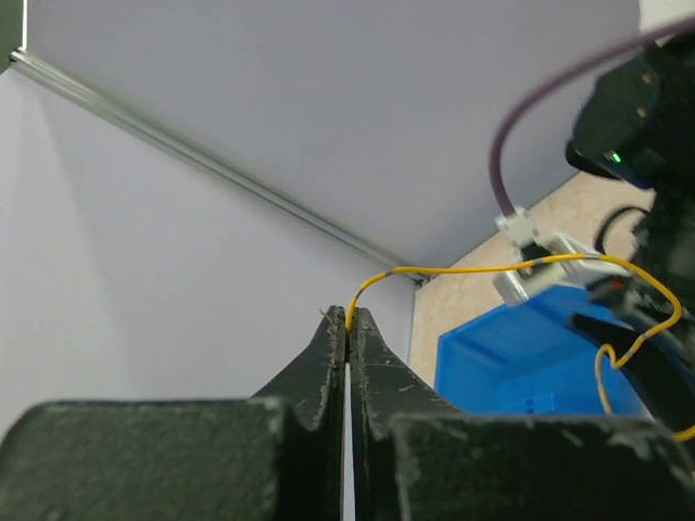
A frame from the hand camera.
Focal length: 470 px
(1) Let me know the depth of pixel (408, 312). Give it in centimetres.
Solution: 109.1 cm
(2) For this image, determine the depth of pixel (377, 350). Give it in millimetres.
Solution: 113 mm
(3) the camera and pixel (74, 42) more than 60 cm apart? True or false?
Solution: true
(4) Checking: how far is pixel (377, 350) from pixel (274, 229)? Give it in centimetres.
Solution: 91.8 cm
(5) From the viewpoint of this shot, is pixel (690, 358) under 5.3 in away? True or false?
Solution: false
